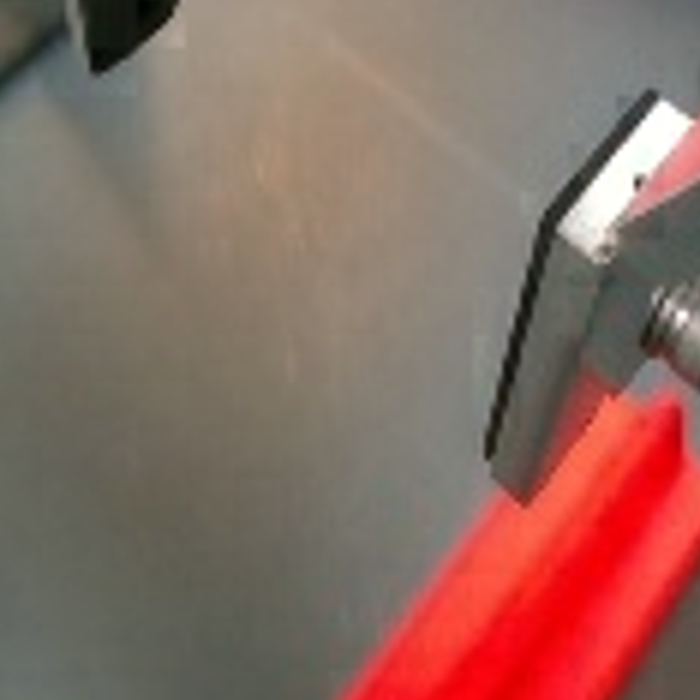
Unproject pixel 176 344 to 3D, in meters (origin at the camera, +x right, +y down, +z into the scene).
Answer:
(-0.045, -0.001, 0.239)

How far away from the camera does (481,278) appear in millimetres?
253

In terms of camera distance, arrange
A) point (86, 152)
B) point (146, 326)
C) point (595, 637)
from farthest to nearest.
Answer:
1. point (86, 152)
2. point (146, 326)
3. point (595, 637)

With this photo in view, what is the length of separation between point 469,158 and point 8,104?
13.7 centimetres

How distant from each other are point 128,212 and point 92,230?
0.035ft

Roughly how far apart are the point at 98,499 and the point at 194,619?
33 millimetres

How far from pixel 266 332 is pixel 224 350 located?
12 millimetres

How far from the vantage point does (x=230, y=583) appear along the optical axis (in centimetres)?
21.0

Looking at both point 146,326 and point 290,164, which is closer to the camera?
point 146,326

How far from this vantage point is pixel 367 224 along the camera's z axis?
0.854ft

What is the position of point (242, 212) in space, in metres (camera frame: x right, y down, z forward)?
(-0.030, -0.029, 0.260)

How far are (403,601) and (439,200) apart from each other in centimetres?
9.3

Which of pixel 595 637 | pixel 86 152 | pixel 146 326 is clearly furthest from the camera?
pixel 86 152

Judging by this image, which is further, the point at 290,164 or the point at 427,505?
the point at 290,164

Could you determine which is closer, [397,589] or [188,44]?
[397,589]

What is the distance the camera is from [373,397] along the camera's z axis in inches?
9.22

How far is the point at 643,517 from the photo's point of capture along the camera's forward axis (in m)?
0.197

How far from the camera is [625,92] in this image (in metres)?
0.288

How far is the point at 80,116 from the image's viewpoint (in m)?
0.273

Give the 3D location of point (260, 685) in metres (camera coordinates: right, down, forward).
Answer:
(-0.020, 0.054, 0.199)

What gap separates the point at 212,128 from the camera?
0.898 ft

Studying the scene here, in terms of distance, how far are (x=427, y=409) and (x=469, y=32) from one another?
0.108 m

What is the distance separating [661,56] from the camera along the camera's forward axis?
0.973 ft
